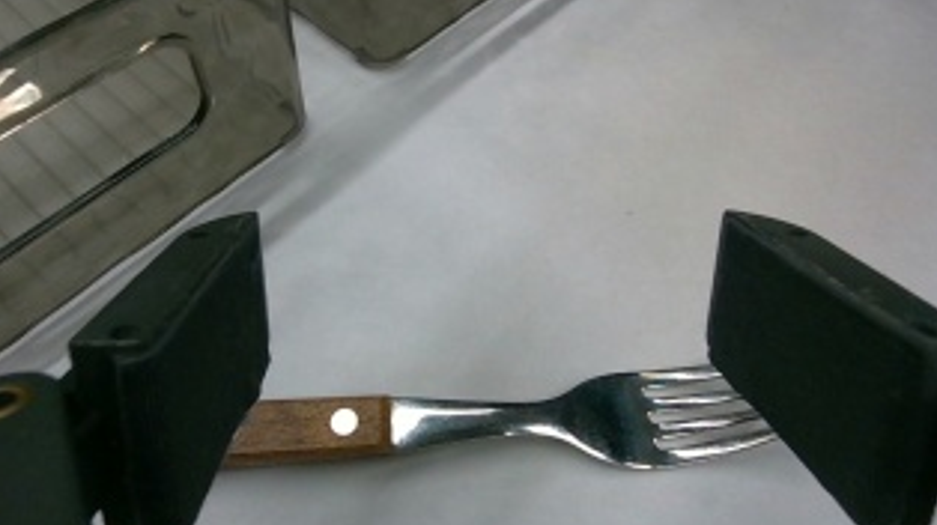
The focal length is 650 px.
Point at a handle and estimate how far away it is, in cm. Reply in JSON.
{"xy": [329, 428], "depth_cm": 14.7}
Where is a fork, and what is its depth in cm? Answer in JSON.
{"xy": [655, 419], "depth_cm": 16.2}
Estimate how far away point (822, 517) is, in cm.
15.2
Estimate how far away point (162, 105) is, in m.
0.211
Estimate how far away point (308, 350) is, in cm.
16.9
